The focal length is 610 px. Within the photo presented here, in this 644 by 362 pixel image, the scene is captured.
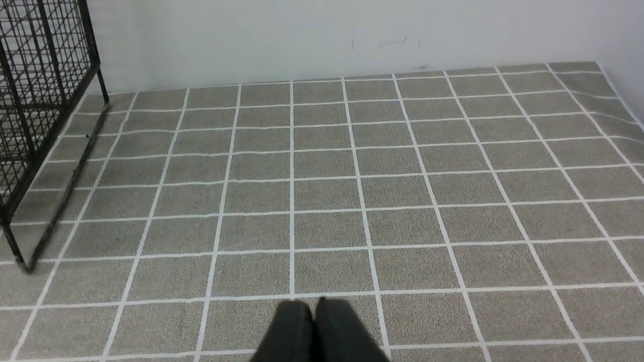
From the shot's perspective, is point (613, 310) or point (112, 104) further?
point (112, 104)

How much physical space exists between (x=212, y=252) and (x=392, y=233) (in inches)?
4.41

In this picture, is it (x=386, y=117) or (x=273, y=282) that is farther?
(x=386, y=117)

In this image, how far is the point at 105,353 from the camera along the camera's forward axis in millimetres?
311

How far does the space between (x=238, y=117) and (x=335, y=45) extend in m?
0.127

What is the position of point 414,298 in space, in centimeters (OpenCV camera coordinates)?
(5.0, 6.5, 34.1)

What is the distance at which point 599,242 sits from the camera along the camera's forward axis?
37.8 centimetres

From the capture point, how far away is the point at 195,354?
1.017 ft

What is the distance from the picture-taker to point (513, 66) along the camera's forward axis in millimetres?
580

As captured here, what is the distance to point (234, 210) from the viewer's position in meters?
0.407

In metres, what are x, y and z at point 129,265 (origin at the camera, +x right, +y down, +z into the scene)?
(-0.115, 0.050, 0.364)

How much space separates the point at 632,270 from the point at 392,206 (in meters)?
0.142

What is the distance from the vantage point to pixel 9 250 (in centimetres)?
37.4

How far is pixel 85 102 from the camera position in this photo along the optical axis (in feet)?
1.754

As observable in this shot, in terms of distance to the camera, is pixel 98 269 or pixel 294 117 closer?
pixel 98 269

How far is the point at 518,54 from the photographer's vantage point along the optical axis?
593mm

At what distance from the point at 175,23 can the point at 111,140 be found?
135mm

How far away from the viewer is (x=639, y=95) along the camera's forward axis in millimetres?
627

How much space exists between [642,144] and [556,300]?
0.632ft

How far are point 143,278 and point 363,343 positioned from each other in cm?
28.3

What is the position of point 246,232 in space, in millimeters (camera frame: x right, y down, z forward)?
(-48, 33, 387)
